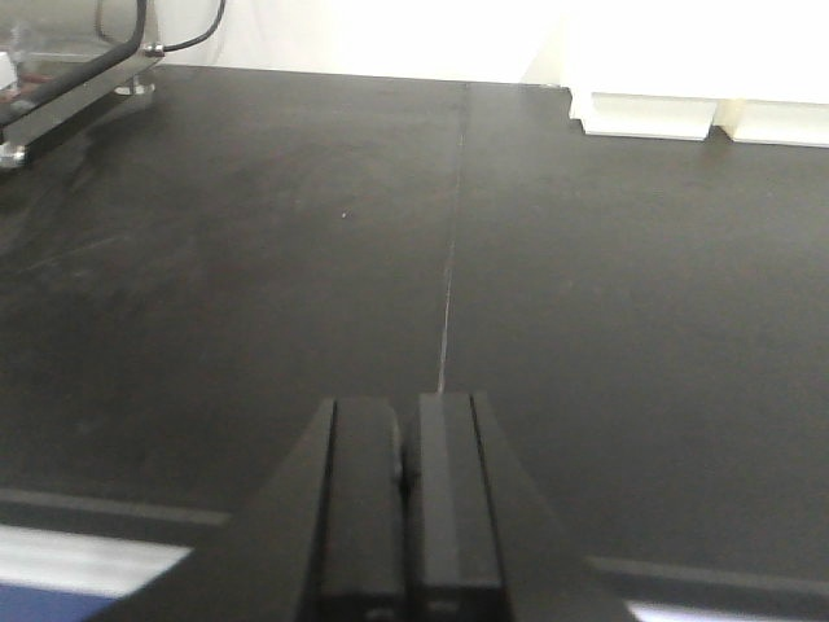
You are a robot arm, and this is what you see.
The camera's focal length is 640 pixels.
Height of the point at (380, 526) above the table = 17.1 centimeters.
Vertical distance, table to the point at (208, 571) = 17.7 centimeters.
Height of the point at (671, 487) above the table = 0.0 centimeters.
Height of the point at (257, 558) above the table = 17.6 centimeters.
